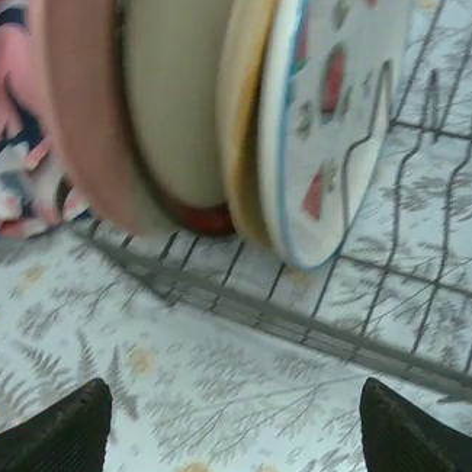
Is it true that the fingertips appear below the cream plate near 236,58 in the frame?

yes

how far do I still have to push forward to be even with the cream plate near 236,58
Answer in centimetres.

12.9

